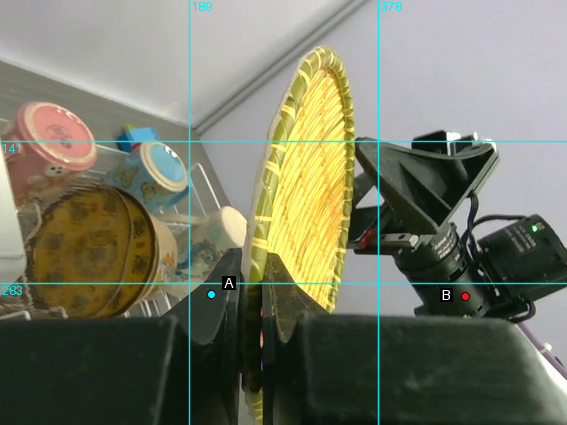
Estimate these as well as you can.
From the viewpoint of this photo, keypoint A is 96 mm away.
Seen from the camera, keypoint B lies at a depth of 349 mm.
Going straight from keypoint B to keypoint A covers 314 mm.
